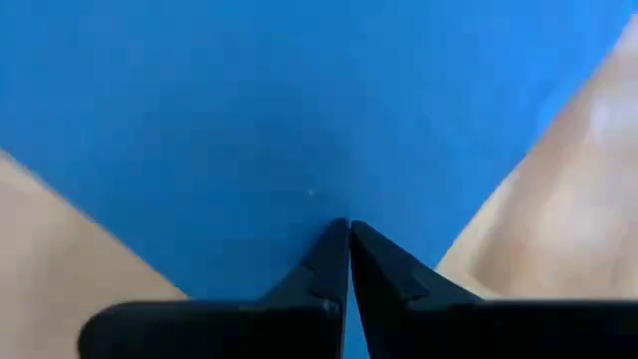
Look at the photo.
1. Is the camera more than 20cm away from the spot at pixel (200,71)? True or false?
False.
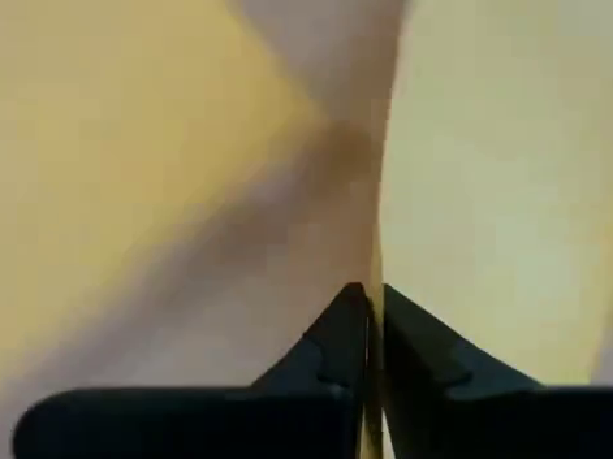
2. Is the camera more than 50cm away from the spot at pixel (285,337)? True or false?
False.
